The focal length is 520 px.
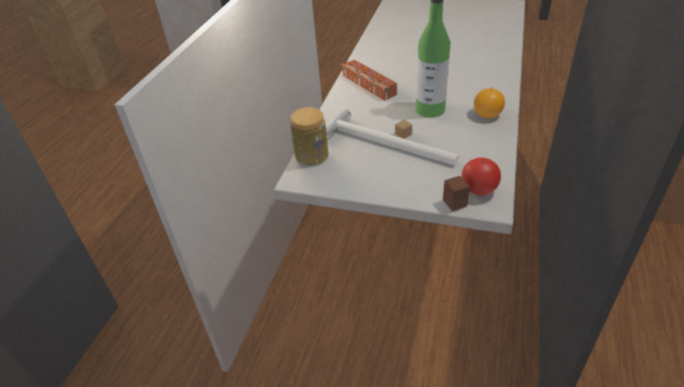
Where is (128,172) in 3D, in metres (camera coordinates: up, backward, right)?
(0.107, -2.679, -1.105)

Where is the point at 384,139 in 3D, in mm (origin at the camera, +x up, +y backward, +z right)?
(127, -1222, 100)

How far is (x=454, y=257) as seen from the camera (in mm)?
2113

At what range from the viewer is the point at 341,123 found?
4.182ft

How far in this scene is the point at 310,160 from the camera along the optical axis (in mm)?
1179

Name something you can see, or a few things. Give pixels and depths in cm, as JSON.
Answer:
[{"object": "box", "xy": [369, 80], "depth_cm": 140.1}, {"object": "jar", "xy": [309, 136], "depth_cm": 113.6}, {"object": "hammer", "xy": [388, 139], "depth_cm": 121.7}]

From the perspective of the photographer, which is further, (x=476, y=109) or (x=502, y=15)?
(x=502, y=15)

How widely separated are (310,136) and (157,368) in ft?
3.79

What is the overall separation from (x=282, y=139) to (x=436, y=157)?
937mm

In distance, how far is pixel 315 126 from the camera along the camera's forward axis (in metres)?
1.13

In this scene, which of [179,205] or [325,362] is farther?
[325,362]

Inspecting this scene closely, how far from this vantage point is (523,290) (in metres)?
1.97

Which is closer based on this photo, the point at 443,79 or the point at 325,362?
the point at 443,79

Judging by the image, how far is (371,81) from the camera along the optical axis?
1.40 metres

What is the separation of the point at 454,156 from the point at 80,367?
1534 millimetres

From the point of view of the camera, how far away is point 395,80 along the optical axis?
146.9 cm

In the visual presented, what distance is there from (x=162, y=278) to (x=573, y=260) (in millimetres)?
1553

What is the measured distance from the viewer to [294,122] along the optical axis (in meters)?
1.13
